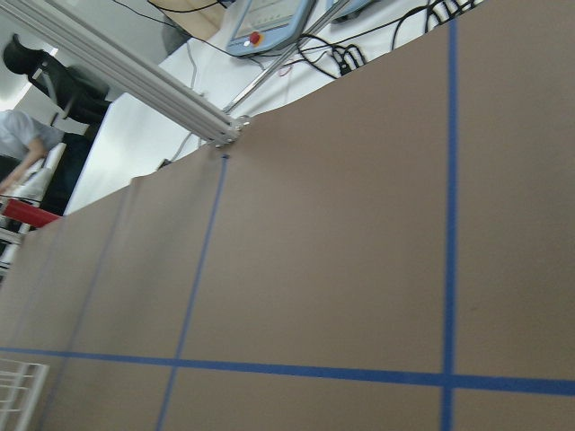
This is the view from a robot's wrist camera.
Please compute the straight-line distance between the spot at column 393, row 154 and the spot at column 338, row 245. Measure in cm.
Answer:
approximately 11.9 cm
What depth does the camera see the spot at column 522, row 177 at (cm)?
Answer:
approximately 36.3 cm
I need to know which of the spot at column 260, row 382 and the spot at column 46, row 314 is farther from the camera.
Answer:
the spot at column 46, row 314
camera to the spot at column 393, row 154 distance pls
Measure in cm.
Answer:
approximately 46.4 cm
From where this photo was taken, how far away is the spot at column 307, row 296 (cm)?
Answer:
approximately 45.7 cm
